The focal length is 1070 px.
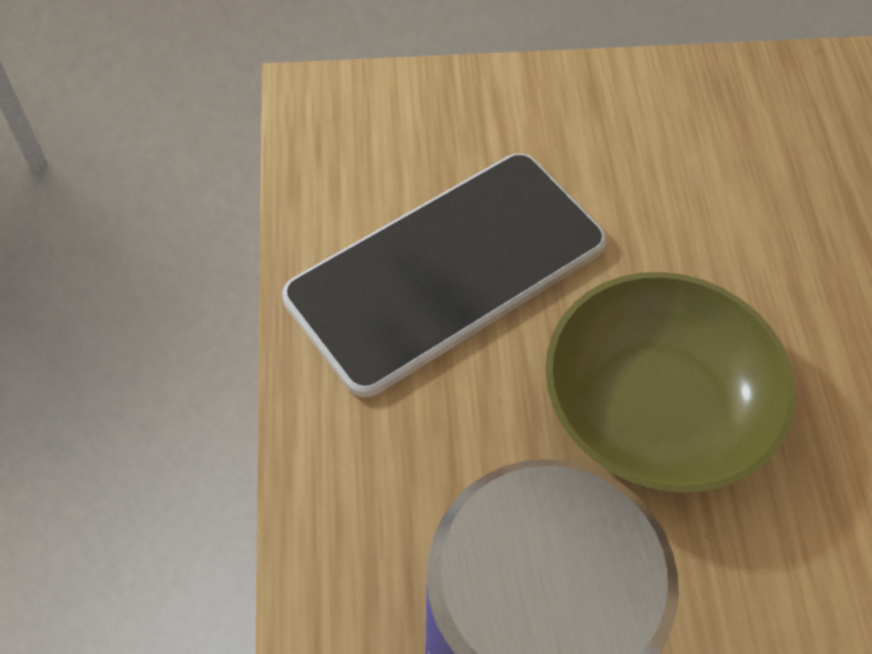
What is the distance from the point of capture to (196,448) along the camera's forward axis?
139.5cm

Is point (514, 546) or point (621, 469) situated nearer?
point (514, 546)

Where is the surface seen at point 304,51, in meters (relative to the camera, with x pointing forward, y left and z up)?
(1.760, 0.215, 0.452)

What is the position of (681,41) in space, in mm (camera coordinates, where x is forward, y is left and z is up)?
(1783, -408, 475)

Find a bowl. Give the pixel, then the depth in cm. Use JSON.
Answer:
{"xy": [670, 381], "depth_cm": 46.4}

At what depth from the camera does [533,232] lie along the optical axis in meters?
0.499

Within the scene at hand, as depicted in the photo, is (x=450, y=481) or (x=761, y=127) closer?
(x=450, y=481)

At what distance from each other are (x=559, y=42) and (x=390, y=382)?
1424 mm

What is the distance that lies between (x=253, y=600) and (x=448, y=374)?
2.980ft

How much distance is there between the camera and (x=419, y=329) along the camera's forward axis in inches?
18.56

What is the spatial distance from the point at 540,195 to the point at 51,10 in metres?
1.539

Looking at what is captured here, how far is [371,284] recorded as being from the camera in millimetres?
483

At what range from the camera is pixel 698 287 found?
1.531 ft

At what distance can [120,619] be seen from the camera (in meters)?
1.280

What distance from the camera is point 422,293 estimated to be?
0.481m

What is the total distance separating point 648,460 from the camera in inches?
17.48

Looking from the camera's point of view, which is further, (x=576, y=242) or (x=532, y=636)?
(x=576, y=242)

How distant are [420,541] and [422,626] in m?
0.034
